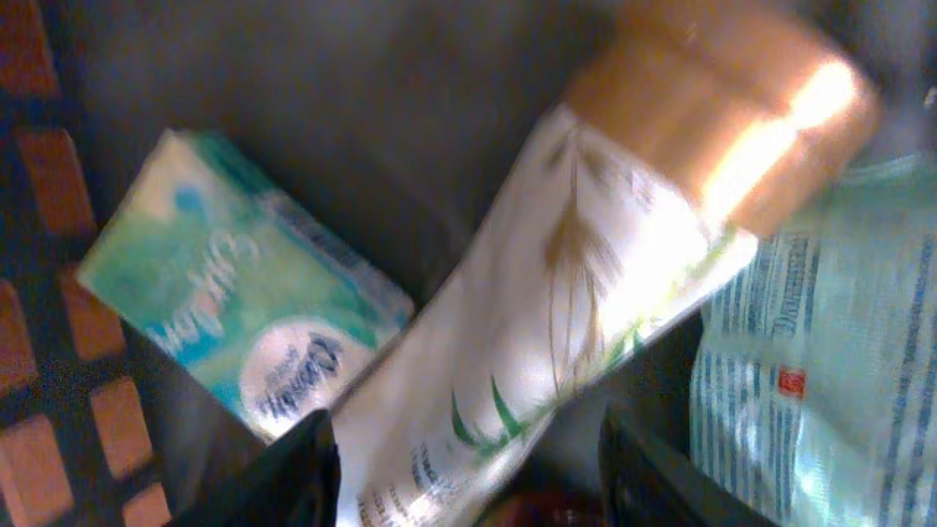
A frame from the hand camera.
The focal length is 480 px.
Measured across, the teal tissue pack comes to 50 mm.
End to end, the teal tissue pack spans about 71 mm.
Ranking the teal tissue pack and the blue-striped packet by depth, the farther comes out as the teal tissue pack.
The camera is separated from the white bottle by 82 mm.
